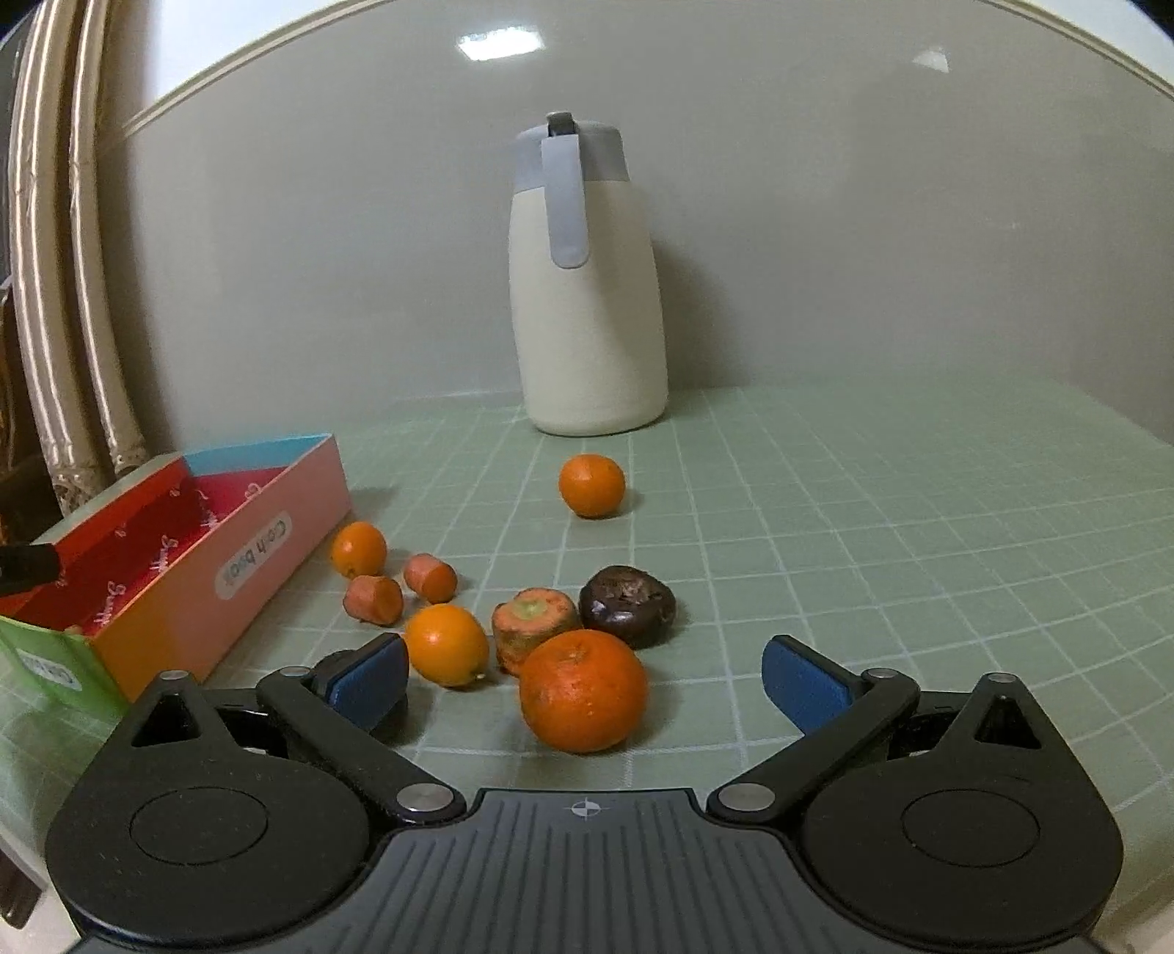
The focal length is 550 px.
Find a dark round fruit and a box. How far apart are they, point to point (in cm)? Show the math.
Dark round fruit: at (629, 605), depth ≈ 21.1 cm
Box: at (220, 544), depth ≈ 23.2 cm
Offset in the image plane ≈ 20.1 cm
Depth offset = 23.2 − 21.1 = 2.1 cm
Total distance = √(offset in the image plane² + depth offset²) = √(20.1² + 2.1²) = 20.2 cm
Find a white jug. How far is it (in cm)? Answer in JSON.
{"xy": [588, 295], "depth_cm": 39.9}
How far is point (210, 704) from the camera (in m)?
0.07
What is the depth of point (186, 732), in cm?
7.1
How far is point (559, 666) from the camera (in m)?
0.17
